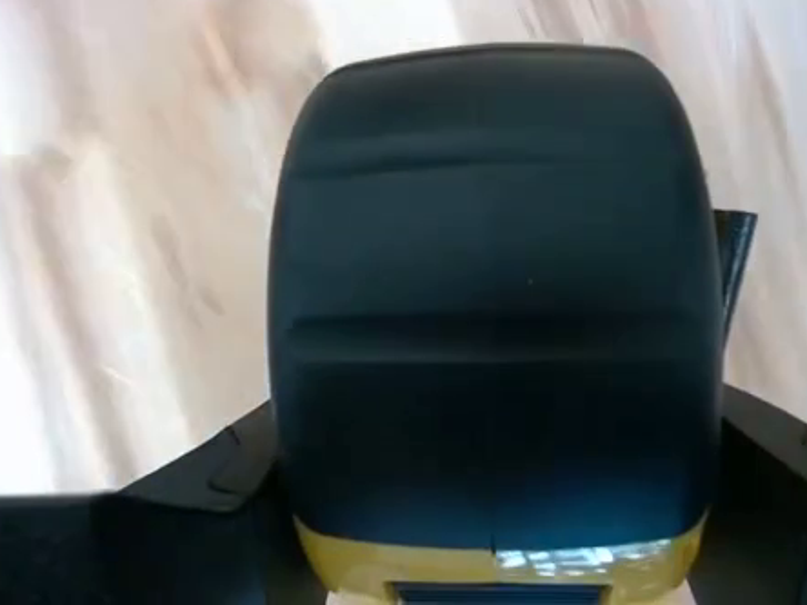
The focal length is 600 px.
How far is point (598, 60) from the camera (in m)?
0.070
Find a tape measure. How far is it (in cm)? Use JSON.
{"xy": [491, 297], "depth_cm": 6.4}
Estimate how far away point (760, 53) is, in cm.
18.1
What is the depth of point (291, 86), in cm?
20.4
